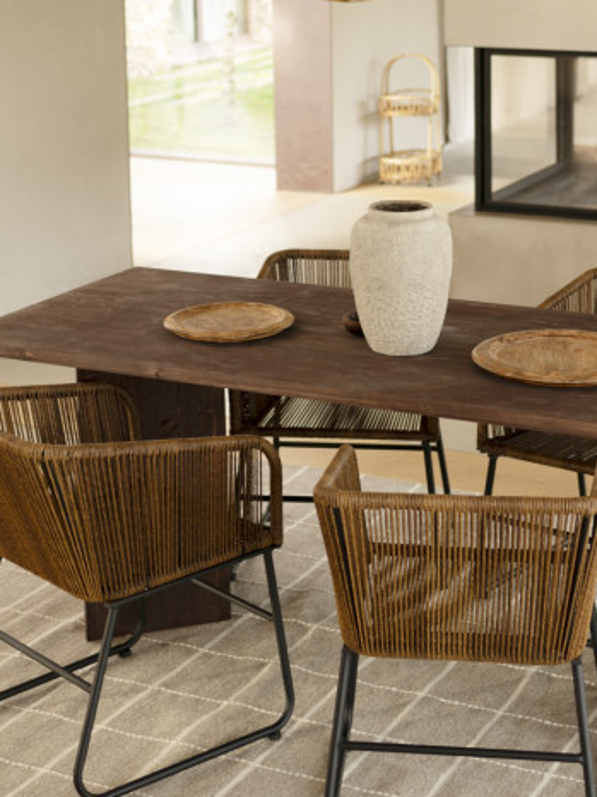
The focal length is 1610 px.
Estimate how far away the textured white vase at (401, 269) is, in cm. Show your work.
Endpoints: (401, 200), (401, 357)
Real span: about 31.2 cm
Span in pixels = 357 - 200 = 157 px
Depth = focal length * real span / span in pixels = 1610 * 31.2 / 157 = 319.9 cm
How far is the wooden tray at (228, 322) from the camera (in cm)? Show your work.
Endpoints: (163, 322), (293, 322)
Real span: about 27.9 cm
Span in pixels = 293 - 163 = 130 px
Depth = focal length * real span / span in pixels = 1610 * 27.9 / 130 = 345.5 cm
